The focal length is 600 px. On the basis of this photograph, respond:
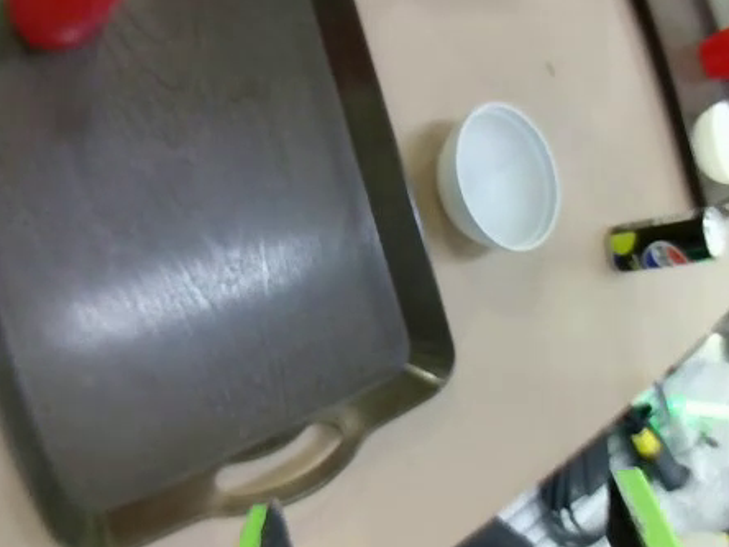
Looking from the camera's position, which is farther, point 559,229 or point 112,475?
point 559,229

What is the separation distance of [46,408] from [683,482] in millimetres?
972

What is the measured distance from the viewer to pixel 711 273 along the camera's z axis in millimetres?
703

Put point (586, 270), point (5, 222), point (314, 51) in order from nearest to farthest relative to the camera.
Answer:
point (5, 222)
point (314, 51)
point (586, 270)

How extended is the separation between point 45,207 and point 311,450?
217 mm

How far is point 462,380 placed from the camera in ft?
1.443

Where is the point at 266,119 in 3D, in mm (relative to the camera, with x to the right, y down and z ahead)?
(-64, -99, 373)

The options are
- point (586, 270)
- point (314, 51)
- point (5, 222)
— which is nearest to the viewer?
point (5, 222)

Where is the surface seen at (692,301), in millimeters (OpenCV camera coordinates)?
(402, 35, 657)

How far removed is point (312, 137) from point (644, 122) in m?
0.460

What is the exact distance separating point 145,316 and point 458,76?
31.4 centimetres

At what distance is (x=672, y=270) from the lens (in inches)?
25.10

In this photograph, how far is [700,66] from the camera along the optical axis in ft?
2.491

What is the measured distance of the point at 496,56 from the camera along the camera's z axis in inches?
19.81

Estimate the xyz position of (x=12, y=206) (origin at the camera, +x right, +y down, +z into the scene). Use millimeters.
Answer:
(-191, -36, 283)

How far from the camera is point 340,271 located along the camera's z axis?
396mm

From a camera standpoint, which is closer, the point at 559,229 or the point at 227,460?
the point at 227,460

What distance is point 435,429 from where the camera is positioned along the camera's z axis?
16.64 inches

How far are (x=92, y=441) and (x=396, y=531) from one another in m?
0.217

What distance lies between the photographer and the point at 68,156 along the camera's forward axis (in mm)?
302

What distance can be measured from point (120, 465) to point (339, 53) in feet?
0.982

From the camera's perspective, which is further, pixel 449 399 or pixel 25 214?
pixel 449 399

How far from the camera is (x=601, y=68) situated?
0.608 meters
